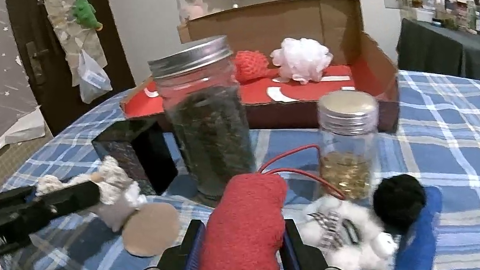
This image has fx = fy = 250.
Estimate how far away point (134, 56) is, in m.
1.590
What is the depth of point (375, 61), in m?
0.281
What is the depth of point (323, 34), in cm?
40.4
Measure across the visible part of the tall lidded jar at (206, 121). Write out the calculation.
True span ≈ 5.3 cm
Edge pixels: (173, 133), (244, 109)
Span in pixels = sqrt((244 - 173)^2 + (133 - 109)^2) = 75 px
